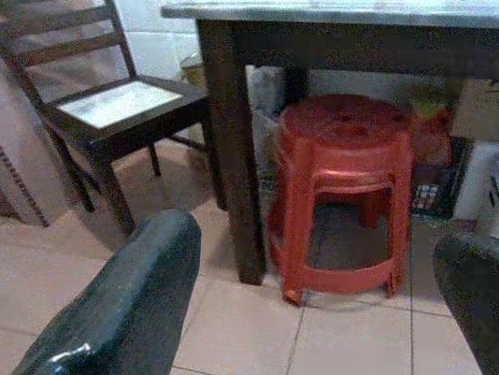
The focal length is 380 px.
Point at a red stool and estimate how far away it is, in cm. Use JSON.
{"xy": [344, 148], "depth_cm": 73.6}
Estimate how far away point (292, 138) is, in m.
0.770
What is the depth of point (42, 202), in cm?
121.5
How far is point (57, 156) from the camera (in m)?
1.233
